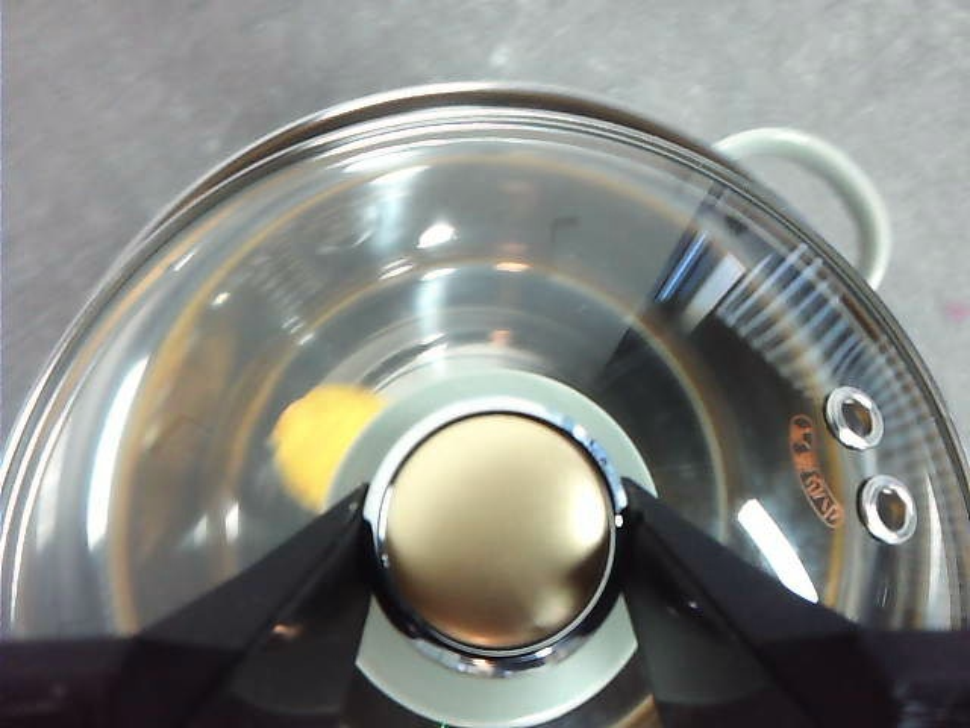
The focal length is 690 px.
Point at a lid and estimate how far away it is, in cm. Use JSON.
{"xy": [664, 317], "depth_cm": 18.5}
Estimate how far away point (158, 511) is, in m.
0.16
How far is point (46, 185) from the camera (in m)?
0.36
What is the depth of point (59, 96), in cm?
37.2
